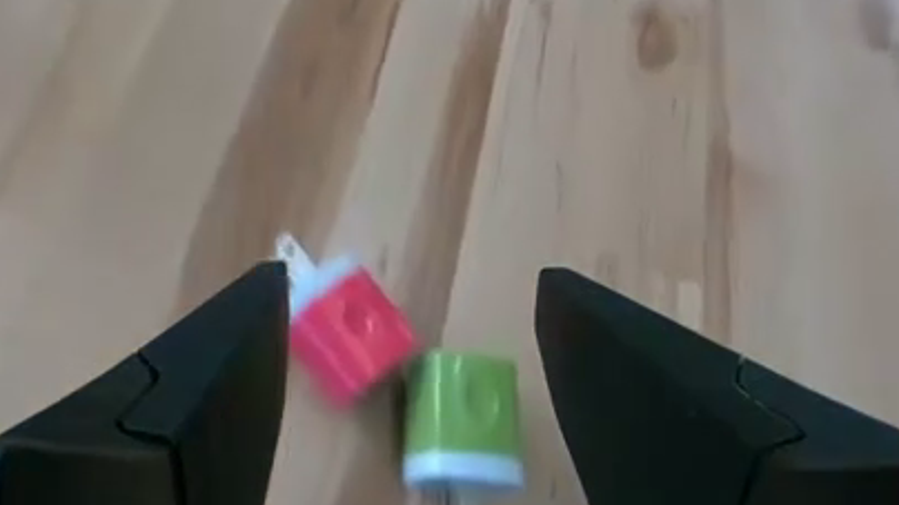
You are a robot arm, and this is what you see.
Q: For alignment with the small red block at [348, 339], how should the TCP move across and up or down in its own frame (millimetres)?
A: 11 millimetres to the left, 57 millimetres down
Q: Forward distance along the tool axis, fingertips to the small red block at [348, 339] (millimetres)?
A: 83 millimetres
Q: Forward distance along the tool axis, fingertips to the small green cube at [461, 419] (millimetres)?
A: 69 millimetres
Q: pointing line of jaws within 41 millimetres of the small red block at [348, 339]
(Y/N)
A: N
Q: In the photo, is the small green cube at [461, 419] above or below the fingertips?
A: below
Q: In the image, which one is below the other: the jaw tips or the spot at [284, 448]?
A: the spot at [284, 448]
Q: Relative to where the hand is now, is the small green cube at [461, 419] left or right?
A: right
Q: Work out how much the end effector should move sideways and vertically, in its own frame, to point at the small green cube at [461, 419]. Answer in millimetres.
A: 21 millimetres to the right, 74 millimetres down
